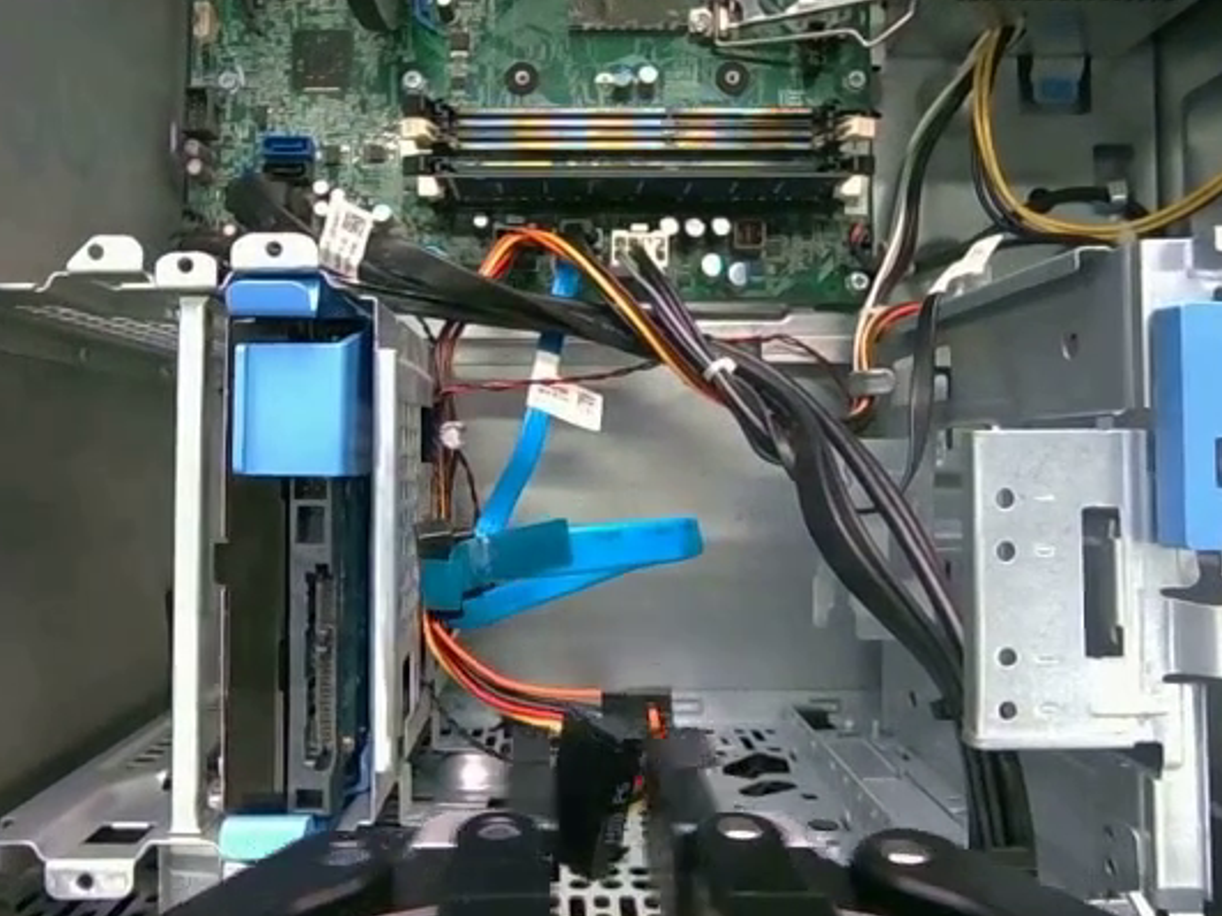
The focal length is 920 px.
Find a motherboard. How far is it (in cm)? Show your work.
Location: (466, 40)
Edges: (192, 80), (873, 80)
Span in pixels = 873 - 192 = 681 px
Real span ≈ 24.3 cm
Depth = focal length × real span / span in pixels = 920 × 24.3 / 681 = 32.8 cm
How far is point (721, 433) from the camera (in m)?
0.338
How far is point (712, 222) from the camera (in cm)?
31.7
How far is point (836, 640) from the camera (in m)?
0.333
